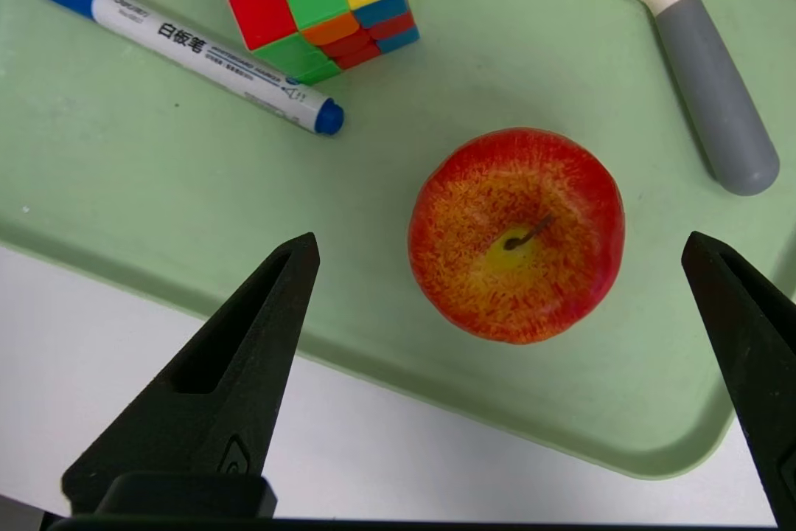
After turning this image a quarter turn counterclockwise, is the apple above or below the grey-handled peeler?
below
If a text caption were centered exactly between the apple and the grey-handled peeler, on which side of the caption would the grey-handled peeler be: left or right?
right
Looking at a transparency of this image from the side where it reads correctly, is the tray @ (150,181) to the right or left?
left
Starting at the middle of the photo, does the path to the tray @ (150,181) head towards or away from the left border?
towards
